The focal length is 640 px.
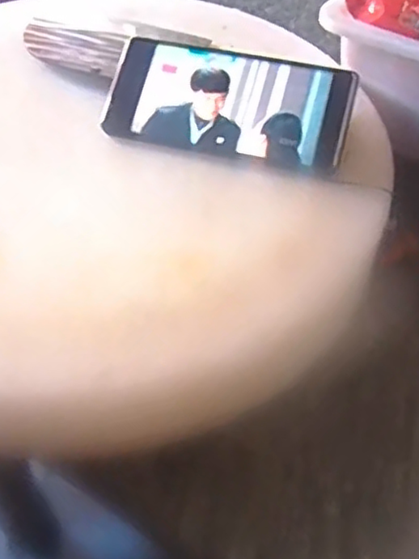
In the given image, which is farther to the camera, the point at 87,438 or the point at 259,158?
the point at 259,158

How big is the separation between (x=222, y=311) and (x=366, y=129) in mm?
187

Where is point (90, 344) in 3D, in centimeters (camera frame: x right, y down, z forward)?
(-6.1, 3.3, 32.8)

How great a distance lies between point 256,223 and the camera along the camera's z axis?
1.252ft

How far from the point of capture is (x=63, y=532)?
100.6 cm

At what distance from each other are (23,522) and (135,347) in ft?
2.682

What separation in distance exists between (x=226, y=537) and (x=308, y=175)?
0.220 m

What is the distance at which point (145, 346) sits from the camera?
0.329 m

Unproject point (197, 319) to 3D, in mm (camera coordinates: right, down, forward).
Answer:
(-6, 22, 343)

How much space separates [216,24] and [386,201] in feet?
0.783

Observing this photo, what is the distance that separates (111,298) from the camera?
346mm

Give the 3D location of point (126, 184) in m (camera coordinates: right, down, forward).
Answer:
(-0.052, -0.060, 0.401)

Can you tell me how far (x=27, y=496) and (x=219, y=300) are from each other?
0.817 m

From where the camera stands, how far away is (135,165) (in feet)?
1.363

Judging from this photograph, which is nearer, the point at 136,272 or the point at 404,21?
the point at 136,272

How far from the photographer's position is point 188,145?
42.1 centimetres

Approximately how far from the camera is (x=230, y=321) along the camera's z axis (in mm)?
346

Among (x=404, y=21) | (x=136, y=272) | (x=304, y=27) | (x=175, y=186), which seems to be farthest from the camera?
(x=304, y=27)

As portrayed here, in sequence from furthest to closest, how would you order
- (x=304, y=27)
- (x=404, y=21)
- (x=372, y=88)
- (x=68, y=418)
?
1. (x=304, y=27)
2. (x=372, y=88)
3. (x=404, y=21)
4. (x=68, y=418)

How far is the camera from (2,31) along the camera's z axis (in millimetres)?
515

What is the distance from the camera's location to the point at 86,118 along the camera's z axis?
44.7 cm

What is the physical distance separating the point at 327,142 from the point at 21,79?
23.8 centimetres

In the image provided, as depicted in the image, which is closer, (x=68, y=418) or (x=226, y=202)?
(x=68, y=418)
